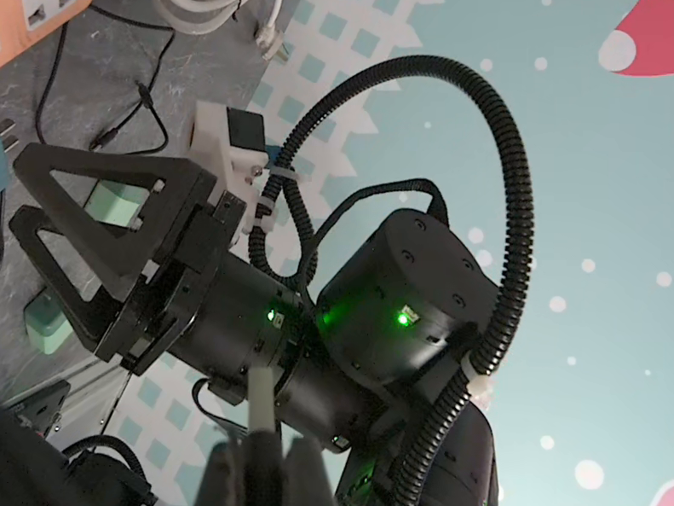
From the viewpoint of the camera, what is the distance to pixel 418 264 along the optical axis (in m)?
0.262

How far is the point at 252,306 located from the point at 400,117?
0.513m

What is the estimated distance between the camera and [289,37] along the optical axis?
75.8cm

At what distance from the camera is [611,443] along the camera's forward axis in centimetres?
75.2

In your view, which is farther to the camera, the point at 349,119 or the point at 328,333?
the point at 349,119

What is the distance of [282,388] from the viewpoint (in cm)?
29.2

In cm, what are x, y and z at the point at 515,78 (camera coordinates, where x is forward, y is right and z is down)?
(73.5, 22.2, -21.0)

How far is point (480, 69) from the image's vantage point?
73.8 cm

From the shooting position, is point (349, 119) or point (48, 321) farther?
point (349, 119)

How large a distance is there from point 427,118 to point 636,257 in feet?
0.934

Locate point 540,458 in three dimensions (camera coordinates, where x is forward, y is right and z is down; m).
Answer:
(0.761, 0.233, 0.218)

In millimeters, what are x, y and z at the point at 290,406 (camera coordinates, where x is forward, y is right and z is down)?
(297, -25, 69)

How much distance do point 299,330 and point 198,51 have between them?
300mm

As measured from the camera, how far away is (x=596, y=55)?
725 mm

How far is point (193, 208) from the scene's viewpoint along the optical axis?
26.8cm

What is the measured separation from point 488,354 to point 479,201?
0.515m

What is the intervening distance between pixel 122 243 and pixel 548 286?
0.607 m

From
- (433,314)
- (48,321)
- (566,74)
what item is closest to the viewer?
(433,314)

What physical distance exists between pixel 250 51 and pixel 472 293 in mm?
438

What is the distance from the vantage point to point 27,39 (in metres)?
0.241

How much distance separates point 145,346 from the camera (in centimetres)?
27.8

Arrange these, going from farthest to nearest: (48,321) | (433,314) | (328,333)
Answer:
(48,321)
(328,333)
(433,314)

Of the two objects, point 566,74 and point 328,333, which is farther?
point 566,74
